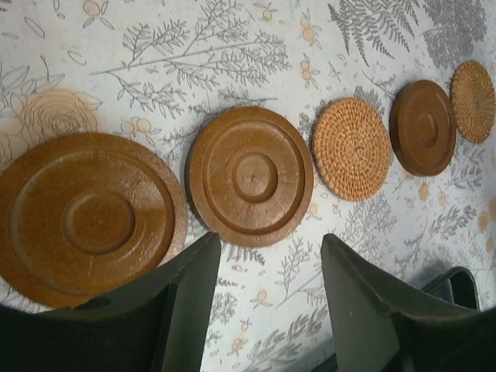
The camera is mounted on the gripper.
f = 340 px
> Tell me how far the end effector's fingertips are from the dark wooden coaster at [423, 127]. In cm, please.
About 30.3 cm.
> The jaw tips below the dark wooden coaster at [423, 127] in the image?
Yes.
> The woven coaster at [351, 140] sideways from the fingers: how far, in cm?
Right 7.4 cm.
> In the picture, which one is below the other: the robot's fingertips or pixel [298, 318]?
Pixel [298, 318].
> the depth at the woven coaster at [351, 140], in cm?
About 32.1 cm.
